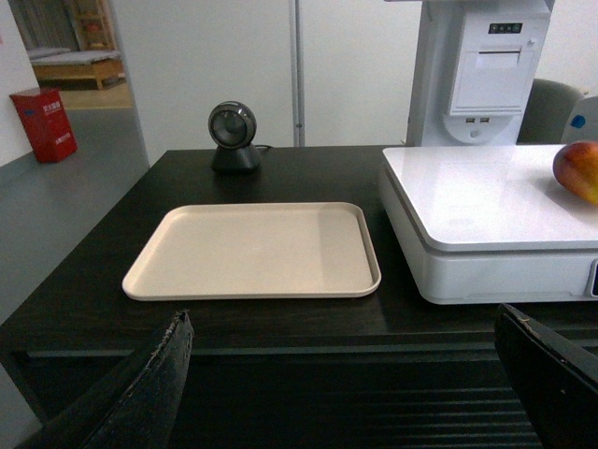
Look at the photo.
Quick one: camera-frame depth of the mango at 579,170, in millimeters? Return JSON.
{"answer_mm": 406}
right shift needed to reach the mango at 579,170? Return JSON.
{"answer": true}
